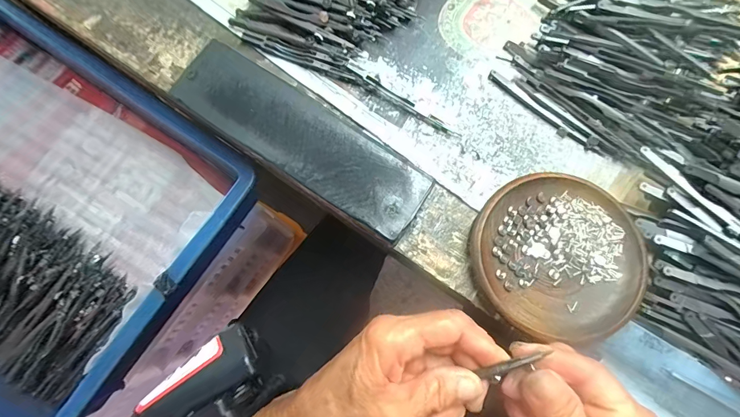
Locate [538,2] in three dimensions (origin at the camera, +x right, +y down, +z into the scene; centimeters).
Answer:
(14.4, -17.6, 32.3)

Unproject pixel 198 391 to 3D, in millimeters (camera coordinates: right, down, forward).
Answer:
(-89, 95, 197)

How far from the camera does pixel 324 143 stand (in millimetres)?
284

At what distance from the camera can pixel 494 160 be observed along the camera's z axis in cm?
29.3

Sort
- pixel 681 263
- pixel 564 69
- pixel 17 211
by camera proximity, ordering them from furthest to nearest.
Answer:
pixel 17 211
pixel 564 69
pixel 681 263

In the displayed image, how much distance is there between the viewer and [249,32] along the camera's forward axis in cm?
31.1

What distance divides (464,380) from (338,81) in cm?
23.4

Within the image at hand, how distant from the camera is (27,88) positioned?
0.417 m

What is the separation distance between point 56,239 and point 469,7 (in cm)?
43.2

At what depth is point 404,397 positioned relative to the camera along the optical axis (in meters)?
0.189

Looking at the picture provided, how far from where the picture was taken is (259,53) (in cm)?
31.2

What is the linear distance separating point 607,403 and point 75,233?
458 mm

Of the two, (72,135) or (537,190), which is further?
(72,135)

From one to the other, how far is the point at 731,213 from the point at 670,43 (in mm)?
125

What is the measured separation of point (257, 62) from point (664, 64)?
304 millimetres

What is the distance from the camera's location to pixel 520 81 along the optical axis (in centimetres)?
30.4

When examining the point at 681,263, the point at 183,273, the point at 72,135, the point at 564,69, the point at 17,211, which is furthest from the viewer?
the point at 72,135

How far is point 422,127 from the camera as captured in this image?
0.301m

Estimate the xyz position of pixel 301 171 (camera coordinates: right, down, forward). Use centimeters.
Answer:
(-5.0, -2.7, 27.8)

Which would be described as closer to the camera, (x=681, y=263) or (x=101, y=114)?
(x=681, y=263)

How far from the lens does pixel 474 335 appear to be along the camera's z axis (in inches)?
7.79

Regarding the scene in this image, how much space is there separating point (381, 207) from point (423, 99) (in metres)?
0.098

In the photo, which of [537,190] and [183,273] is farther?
[183,273]
